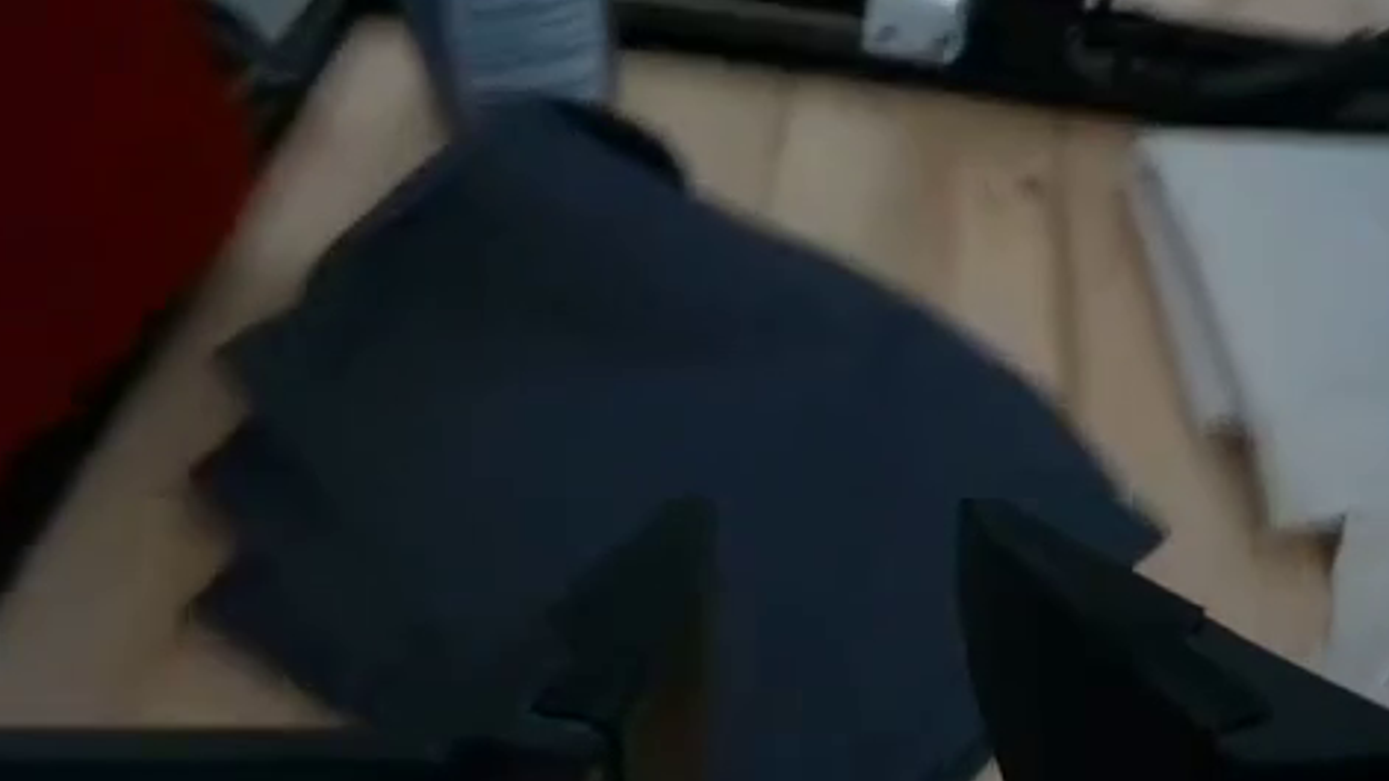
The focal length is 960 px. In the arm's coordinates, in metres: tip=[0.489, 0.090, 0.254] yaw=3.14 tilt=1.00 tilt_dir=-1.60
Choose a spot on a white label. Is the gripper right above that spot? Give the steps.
White label: pixel (529, 39)
Going straight down, the gripper lands: below the picture
Error right in the picture ≈ -0.107 m
Error up in the picture ≈ 0.316 m
Picture right, in the arm's axes = (cos(yaw), sin(yaw)) = (cos(3.14), sin(3.14)) = (-1.000, 0.002)
Picture up, in the arm's axes = (-sin(yaw), cos(yaw)) = (-0.002, -1.000)
Move = error right × picture right + error up × picture up = -0.107 × (-1.000, 0.002) + 0.316 × (-0.002, -1.000) = (0.106, -0.316) m
Target = tip + move = (0.489, 0.090) + (0.106, -0.316) = (0.595, -0.226) m
Length of the move = √(0.106² + (-0.316)²) = 0.333 m
Lined up (within 0.02 m)? 0.333 ≥ 0.02, so no
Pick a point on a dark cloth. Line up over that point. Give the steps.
Dark cloth: pixel (561, 352)
Going straight down, the gripper lands: below the picture
Error right in the picture ≈ -0.079 m
Error up in the picture ≈ 0.175 m
Picture right, in the arm's axes = (cos(yaw), sin(yaw)) = (cos(3.14), sin(3.14)) = (-1.000, 0.002)
Picture up, in the arm's axes = (-sin(yaw), cos(yaw)) = (-0.002, -1.000)
Move = error right × picture right + error up × picture up = -0.079 × (-1.000, 0.002) + 0.175 × (-0.002, -1.000) = (0.079, -0.175) m
Target = tip + move = (0.489, 0.090) + (0.079, -0.175) = (0.568, -0.085) m
Length of the move = √(0.079² + (-0.175)²) = 0.192 m
Lined up before moving (within 0.02 m)? 0.192 ≥ 0.02, so no
